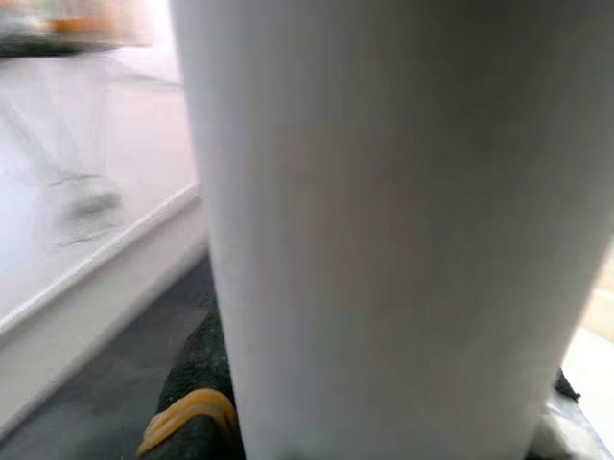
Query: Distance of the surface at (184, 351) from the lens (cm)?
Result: 7.2 cm
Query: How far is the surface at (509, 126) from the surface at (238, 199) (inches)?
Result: 1.4 in
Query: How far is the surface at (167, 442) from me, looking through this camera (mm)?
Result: 61 mm
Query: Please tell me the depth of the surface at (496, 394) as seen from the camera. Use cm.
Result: 6.2 cm
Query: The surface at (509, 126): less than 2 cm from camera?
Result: no
